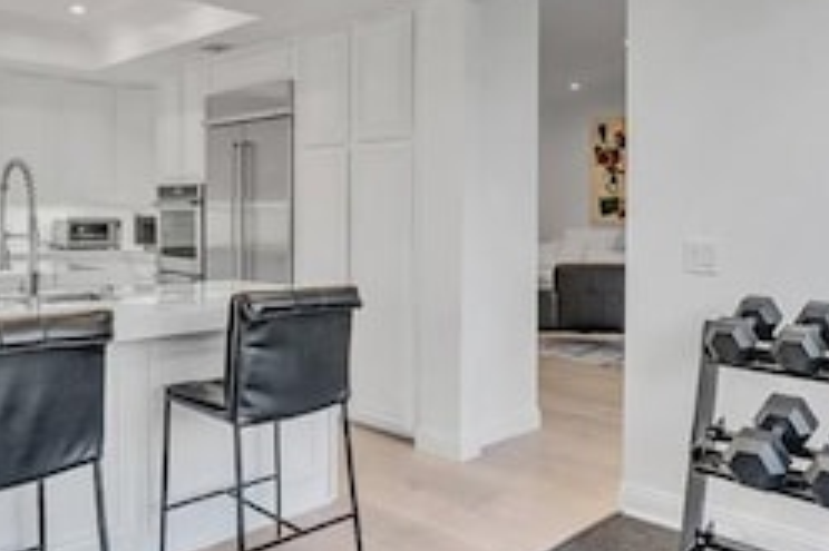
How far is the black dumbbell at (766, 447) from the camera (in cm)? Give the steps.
Edge pixels: (803, 398), (739, 483)
Physical size ≈ 31.9 cm
Size in the image = sqrt((803 - 739)^2 + (483 - 398)^2) = 106 px
Focal length ≈ 790 px
Depth = focal length * physical size / size in the image = 790 * 31.9 / 106 = 237.7 cm
